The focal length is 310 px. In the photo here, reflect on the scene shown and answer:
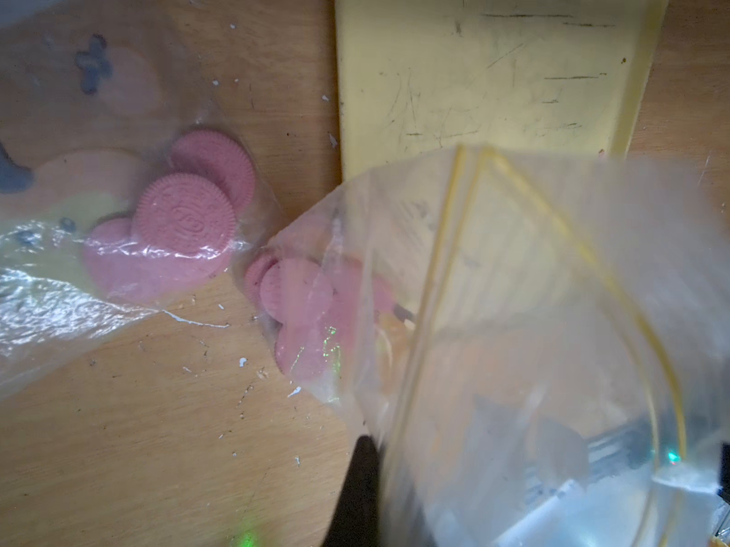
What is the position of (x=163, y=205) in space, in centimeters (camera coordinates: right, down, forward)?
(-10.4, -3.3, 16.0)

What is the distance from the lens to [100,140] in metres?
0.150

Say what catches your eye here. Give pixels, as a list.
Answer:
- clear resealable bag (516, 293)

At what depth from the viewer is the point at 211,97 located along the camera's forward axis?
0.517 ft

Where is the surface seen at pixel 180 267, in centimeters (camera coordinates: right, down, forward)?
(-10.0, -0.3, 16.8)

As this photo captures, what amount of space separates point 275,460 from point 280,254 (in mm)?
173

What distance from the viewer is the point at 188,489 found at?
23.3 cm

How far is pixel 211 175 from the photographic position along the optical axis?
169 mm

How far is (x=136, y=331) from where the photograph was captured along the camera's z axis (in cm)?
18.5

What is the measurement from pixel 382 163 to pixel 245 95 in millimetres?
83

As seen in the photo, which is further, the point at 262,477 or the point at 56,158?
the point at 262,477

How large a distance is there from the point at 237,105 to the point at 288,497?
28.6cm

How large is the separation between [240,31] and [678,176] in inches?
14.70

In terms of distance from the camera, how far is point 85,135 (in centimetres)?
14.7

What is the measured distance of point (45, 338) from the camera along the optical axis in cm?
16.5

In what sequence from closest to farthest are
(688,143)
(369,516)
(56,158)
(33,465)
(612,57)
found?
1. (369,516)
2. (56,158)
3. (33,465)
4. (612,57)
5. (688,143)

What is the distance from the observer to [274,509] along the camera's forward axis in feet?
0.876

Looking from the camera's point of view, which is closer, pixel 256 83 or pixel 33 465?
pixel 256 83
